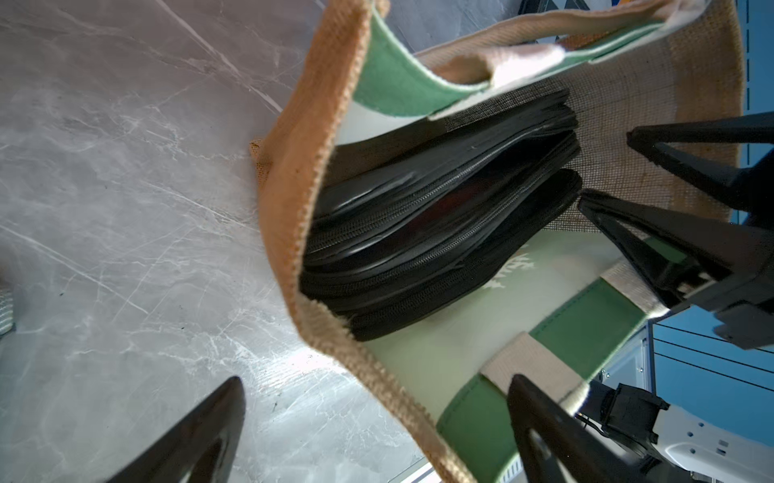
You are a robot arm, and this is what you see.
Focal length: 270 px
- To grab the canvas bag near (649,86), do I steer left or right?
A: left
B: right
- B
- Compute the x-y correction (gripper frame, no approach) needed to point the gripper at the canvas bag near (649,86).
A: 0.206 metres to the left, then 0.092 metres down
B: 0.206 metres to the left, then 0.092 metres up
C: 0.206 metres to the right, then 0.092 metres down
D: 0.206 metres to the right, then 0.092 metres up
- D
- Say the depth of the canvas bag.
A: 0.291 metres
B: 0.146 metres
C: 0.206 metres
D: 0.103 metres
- C
